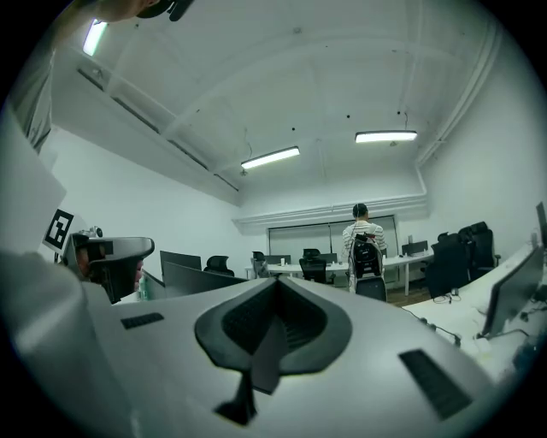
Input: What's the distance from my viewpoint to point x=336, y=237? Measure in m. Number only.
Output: 3.05
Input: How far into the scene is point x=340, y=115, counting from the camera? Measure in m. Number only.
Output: 1.78
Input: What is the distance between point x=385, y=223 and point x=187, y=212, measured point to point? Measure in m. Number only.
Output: 4.54
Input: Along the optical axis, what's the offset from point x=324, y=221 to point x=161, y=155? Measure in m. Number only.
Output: -1.23
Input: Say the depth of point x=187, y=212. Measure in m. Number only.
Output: 2.35
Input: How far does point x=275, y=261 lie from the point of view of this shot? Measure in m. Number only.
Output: 3.04
